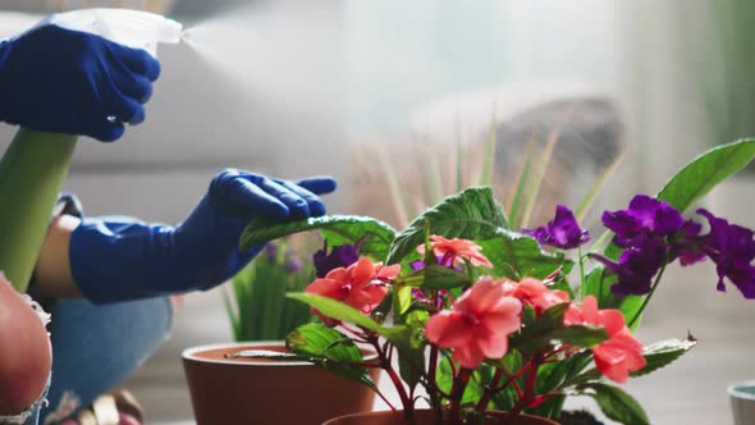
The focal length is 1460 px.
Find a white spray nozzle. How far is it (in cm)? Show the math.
Location: (123, 26)
Edge pixels: (45, 19), (181, 35)
Apparent size = sqrt((181 - 45)^2 + (35 - 19)^2) = 137 px
Physical size: about 11.3 cm
Distance = focal length * physical size / apparent size = 1460 * 11.3 / 137 = 120.4 cm
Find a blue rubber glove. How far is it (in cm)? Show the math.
Location: (187, 243)
Edge pixels: (74, 279), (333, 184)
Apparent size = sqrt((333 - 74)^2 + (279 - 184)^2) = 276 px
Physical size: about 24.1 cm
Distance = focal length * physical size / apparent size = 1460 * 24.1 / 276 = 127.5 cm
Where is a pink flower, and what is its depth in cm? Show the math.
Location: (476, 324)
Edge pixels: (442, 347), (516, 298)
Apparent size = sqrt((516 - 442)^2 + (347 - 298)^2) = 89 px
Physical size: about 5.2 cm
Distance = focal length * physical size / apparent size = 1460 * 5.2 / 89 = 85.3 cm
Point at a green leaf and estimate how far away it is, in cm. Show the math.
Location: (328, 231)
Edge pixels: (243, 231), (394, 234)
Apparent size = sqrt((394 - 243)^2 + (234 - 231)^2) = 151 px
Physical size: about 11.0 cm
Distance = focal length * physical size / apparent size = 1460 * 11.0 / 151 = 106.4 cm
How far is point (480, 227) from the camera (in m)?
0.971
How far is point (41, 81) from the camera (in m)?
1.188
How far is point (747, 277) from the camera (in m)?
0.929
